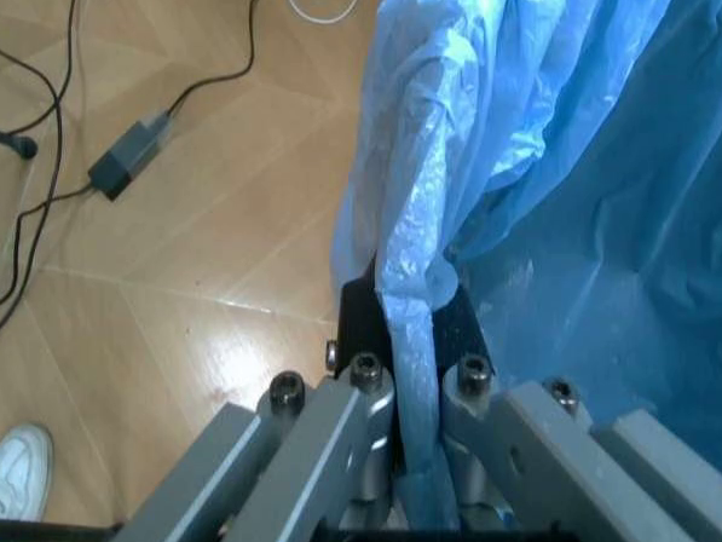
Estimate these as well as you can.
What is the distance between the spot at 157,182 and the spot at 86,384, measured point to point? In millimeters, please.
Roughly 313 mm
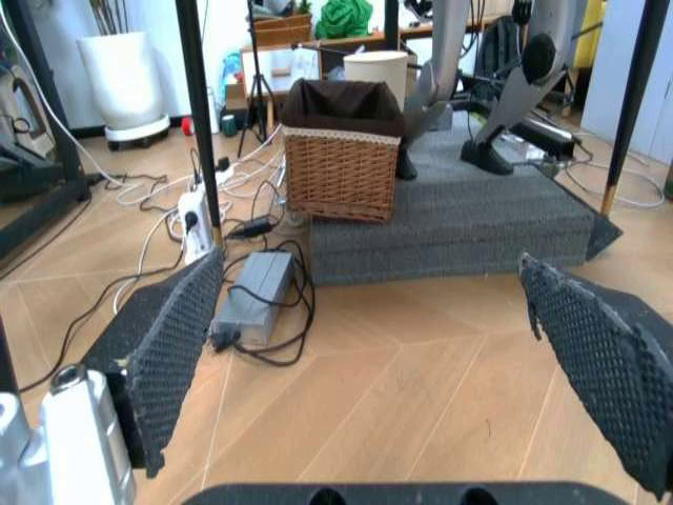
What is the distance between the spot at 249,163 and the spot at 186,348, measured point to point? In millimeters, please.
Roughly 1730 mm
